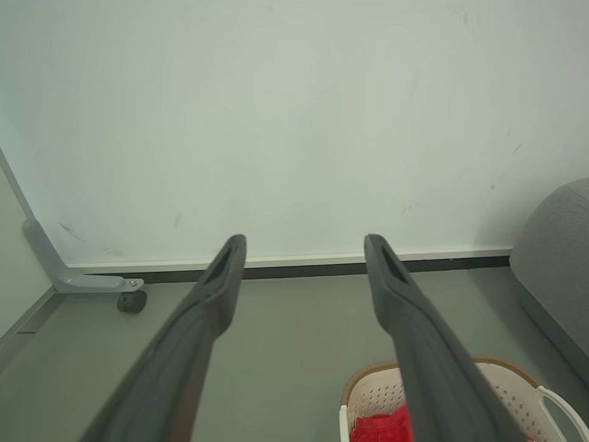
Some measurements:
is point (54,48) more distant from the lens than point (127,226)
Yes or no?
=> No.
What is the distance between the camera and point (153,114)? Round it.
=> 59 cm or so.
Which is the far one, point (470,234) or point (30,247)?
=> Looks like point (470,234).
What depth does the camera see point (145,34) at? Round it.
=> I'd say 52 cm.
How far off is point (130,212) from whoever took this picture? Round it.
=> Its depth is about 68 cm.
Please determine how far apart point (54,48) and point (130,212) are. Round it.
=> roughly 33 cm
